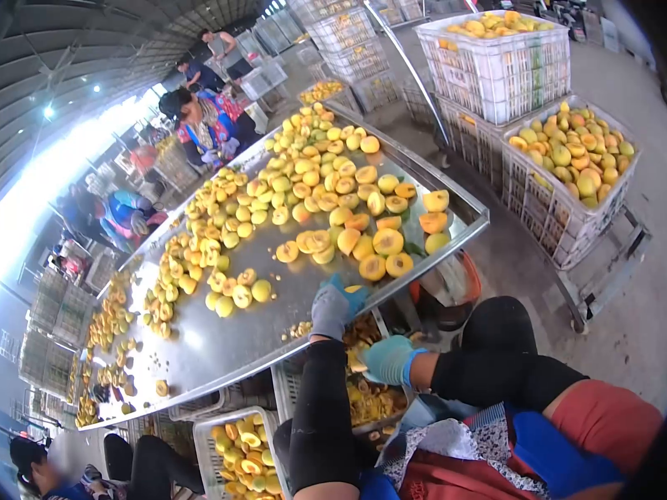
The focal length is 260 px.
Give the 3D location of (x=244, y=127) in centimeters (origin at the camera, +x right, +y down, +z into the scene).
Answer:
(-54.4, -76.7, 139.9)

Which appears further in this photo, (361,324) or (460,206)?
(361,324)

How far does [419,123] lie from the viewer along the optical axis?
1.394 m

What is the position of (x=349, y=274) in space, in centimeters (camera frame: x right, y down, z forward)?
(3.6, 5.6, 59.6)

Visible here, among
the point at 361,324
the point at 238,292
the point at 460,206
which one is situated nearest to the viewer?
the point at 460,206

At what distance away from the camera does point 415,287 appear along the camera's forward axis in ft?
2.407

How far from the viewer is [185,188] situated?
9.379 ft

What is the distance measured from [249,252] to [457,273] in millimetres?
669

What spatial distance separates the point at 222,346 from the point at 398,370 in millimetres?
499

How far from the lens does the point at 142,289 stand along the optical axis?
3.659 feet

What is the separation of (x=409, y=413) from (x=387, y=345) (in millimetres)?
160

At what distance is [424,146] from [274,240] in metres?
0.968

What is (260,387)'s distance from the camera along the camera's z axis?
93.6 centimetres

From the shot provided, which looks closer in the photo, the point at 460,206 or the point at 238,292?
the point at 460,206

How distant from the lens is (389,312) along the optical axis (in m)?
0.783

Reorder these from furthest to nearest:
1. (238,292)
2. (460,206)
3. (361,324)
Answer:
(361,324) > (238,292) > (460,206)

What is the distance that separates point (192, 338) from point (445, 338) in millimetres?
828

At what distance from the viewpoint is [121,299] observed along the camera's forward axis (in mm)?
1106

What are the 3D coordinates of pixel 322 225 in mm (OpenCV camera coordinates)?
(-33, -75, 782)

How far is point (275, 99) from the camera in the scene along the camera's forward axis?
9.596 ft

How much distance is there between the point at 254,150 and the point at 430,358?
49.72 inches

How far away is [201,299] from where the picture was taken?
789 mm
